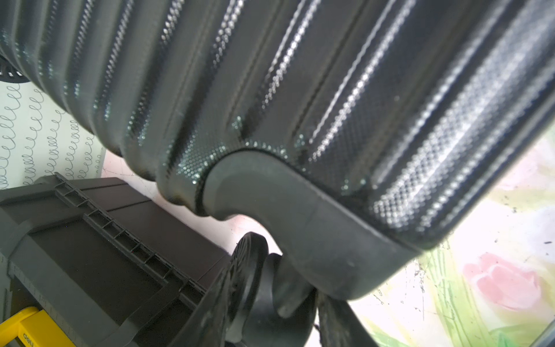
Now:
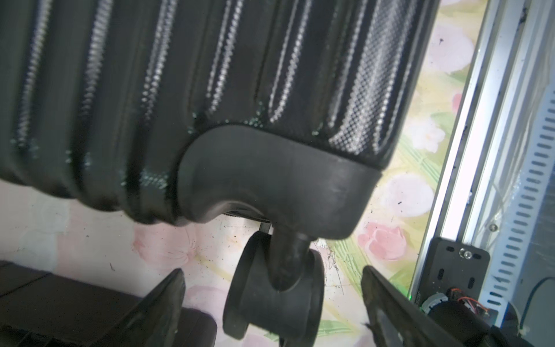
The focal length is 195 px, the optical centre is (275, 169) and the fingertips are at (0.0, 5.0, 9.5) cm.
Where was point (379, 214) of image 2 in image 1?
[508, 247]
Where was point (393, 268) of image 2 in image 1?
[508, 318]
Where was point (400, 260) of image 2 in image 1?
[523, 313]
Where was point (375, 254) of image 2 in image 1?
[484, 293]
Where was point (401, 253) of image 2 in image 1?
[528, 305]
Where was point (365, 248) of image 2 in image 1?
[471, 281]
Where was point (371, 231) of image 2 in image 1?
[488, 264]
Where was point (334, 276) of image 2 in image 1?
[416, 297]
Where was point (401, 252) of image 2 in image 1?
[527, 304]
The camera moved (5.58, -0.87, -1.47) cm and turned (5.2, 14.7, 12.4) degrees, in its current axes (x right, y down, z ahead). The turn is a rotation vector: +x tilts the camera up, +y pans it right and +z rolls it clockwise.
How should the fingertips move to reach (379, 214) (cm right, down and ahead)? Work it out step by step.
Same point in image 1: (508, 247)
Lens distortion: small
With the camera's turn undone = (508, 247) rotated by (-5.2, -14.7, -12.4) degrees = (427, 210)
Disparity in x = 427 - 379 = 48 px
Pixels from centre = 427 - 275 = 152 px
Depth = (focal length * move right - pixels from centre * move ahead) / disparity = (195 * 5.58 - 152 * (-1.47)) / 48 = (1088.1 - (-223.44)) / 48 = 1311.54 / 48 = 27.3 cm
Right of the camera: about 14.7 cm
Down from the camera: about 5.9 cm
From the fingertips = (right, down, depth) - fingertips = (14.7, 5.9, 27.3) - (0.0, 5.0, 9.5) = (14.7, 0.9, 17.8) cm
Is that point where the fingertips would close? no
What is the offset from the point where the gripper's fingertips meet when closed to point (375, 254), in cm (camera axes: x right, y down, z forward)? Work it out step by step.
Same point in image 1: (484, 293)
Lens distortion: small
With the camera's turn undone = (484, 293) rotated by (-5.2, -14.7, -12.4) degrees = (423, 253)
Disparity in x = 423 - 375 = 48 px
Pixels from centre = 423 - 275 = 148 px
Depth = (focal length * move right - pixels from centre * move ahead) / disparity = (195 * 5.58 - 148 * (-1.47)) / 48 = (1088.1 - (-217.56)) / 48 = 1305.66 / 48 = 27.2 cm
Right of the camera: about 14.0 cm
Down from the camera: about 11.1 cm
From the fingertips = (right, down, depth) - fingertips = (14.0, 11.1, 27.2) - (0.0, 5.0, 9.5) = (14.0, 6.1, 17.7) cm
Is that point where the fingertips would close? no
